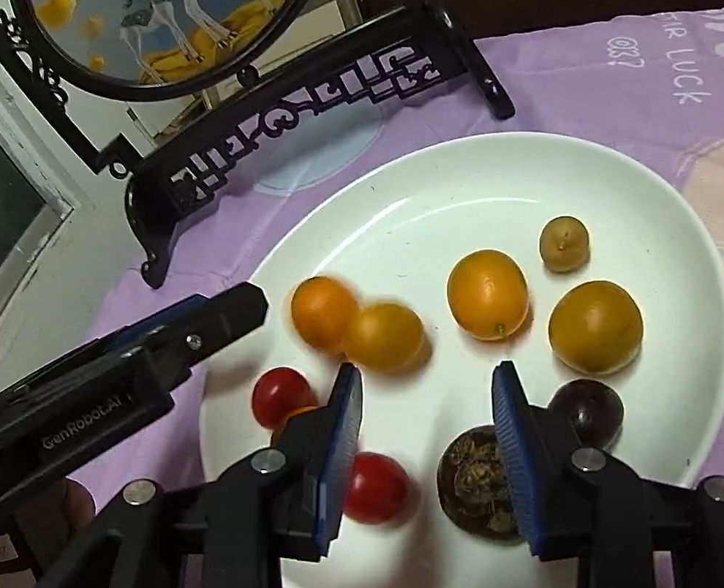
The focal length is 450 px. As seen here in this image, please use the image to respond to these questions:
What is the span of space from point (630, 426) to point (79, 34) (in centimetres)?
48.5

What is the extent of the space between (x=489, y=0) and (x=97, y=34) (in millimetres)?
858

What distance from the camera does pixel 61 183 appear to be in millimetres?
1088

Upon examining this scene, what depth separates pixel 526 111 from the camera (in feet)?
1.022

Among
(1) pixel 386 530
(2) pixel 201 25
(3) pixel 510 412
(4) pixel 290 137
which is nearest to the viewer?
(3) pixel 510 412

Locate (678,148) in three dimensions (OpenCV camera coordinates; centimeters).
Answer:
(18.9, -8.6, 21.2)

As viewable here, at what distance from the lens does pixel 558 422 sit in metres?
0.090

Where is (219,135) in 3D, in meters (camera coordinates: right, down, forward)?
(-0.142, -0.149, 0.402)

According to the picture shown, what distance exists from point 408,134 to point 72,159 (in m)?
1.155

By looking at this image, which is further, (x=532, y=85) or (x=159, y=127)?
(x=159, y=127)

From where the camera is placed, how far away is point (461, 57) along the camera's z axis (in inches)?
12.63

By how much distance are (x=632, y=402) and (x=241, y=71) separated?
1.248 ft

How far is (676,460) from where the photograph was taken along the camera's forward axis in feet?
0.354

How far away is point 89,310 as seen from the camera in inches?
45.28

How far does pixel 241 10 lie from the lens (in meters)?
0.314

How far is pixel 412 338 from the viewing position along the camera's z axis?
194 millimetres

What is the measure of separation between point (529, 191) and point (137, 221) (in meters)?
0.381

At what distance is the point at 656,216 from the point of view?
167 millimetres

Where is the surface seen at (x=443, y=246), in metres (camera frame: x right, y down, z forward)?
(0.046, -0.027, 0.252)

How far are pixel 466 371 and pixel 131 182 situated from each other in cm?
40.0

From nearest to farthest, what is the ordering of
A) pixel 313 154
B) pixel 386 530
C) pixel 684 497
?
pixel 684 497 → pixel 386 530 → pixel 313 154

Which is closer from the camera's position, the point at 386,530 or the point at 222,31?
the point at 386,530

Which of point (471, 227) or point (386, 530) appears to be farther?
point (471, 227)
